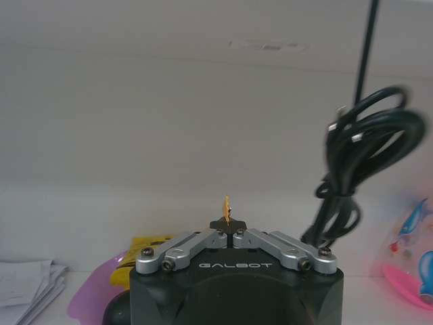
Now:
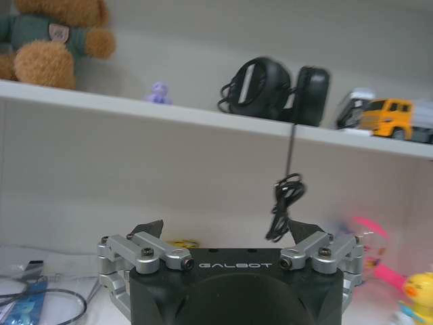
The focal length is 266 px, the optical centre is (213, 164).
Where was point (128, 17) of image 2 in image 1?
out of view
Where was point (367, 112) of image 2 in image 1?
out of view
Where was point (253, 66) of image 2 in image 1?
out of view
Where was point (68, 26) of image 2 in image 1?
out of view
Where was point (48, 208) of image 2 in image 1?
out of view
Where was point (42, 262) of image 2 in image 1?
out of view
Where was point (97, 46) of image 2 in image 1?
out of view
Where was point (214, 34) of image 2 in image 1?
out of view
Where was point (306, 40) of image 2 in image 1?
out of view
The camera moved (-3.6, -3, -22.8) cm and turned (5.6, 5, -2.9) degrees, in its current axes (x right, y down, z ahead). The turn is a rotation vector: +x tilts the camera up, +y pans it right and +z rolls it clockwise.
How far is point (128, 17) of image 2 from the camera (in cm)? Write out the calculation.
Same point in image 1: out of view, so can't triangulate
Depth by eye ≈ 54.0 cm
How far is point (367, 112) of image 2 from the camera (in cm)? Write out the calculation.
Same point in image 1: out of view, so can't triangulate
Depth by eye ≈ 53.4 cm
